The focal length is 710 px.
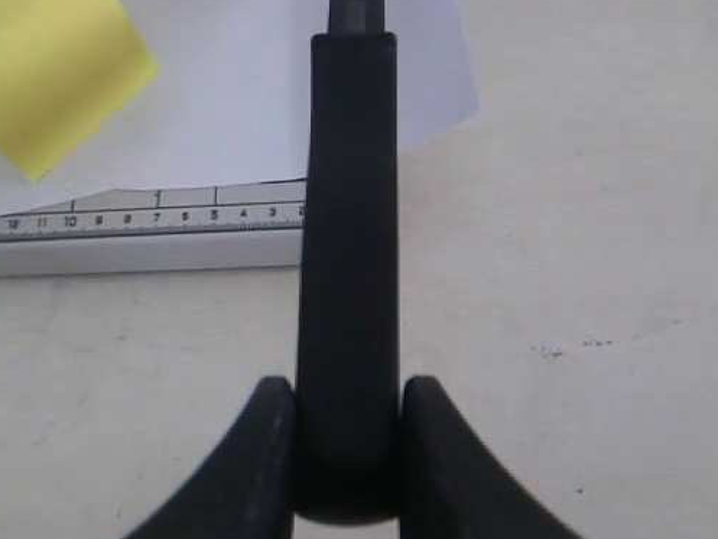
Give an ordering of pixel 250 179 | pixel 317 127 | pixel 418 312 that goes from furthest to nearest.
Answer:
1. pixel 418 312
2. pixel 250 179
3. pixel 317 127

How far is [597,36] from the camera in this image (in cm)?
29.4

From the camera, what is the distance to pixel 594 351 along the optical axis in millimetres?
256

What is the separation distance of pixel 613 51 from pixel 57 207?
224mm

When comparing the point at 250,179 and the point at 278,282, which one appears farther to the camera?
the point at 278,282

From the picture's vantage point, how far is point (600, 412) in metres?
0.25

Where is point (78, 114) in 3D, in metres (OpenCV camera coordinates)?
(-0.096, -0.053, 0.242)

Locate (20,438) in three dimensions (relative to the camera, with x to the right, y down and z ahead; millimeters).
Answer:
(-122, 61, 262)

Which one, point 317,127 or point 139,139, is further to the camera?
point 139,139

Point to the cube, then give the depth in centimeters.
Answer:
(0, 32), 20.0 centimeters

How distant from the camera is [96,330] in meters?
0.27

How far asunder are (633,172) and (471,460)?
217mm

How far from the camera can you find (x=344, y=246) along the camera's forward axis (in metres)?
0.11

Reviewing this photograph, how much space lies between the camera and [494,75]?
29.2 centimetres

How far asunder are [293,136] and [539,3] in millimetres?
131

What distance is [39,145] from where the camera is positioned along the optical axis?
0.24 metres

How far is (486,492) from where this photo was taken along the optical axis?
8.3cm
